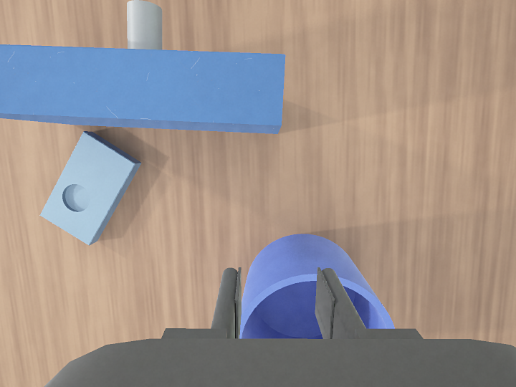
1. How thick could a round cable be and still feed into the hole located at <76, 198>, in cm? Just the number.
2
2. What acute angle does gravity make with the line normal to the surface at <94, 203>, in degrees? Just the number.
0
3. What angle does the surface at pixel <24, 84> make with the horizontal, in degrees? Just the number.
0
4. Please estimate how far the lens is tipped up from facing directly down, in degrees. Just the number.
10
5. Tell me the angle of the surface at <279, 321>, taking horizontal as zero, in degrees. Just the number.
0
